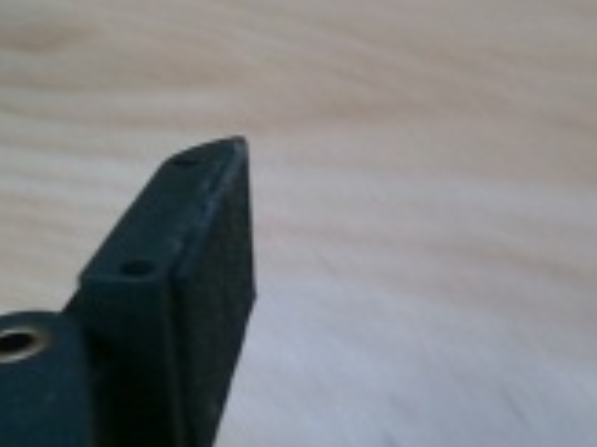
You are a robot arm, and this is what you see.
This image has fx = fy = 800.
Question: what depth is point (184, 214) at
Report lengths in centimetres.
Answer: 8.5cm

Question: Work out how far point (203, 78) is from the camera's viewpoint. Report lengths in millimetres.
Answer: 213mm

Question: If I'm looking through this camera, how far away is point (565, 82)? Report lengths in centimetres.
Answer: 19.6cm

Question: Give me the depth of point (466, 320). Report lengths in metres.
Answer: 0.157m

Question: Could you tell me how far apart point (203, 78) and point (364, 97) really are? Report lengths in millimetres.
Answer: 44mm

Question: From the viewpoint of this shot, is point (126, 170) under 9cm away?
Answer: No

